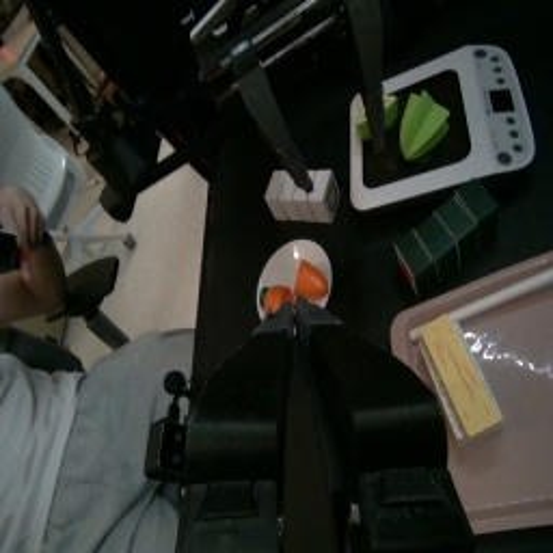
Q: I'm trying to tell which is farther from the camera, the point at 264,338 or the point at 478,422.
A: the point at 478,422
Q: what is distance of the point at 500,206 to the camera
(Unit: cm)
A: 35.7cm
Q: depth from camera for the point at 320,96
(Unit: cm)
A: 61.7cm
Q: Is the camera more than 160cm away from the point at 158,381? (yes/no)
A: no
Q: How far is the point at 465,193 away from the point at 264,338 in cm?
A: 31.3cm
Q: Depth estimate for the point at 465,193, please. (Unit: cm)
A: 34.0cm
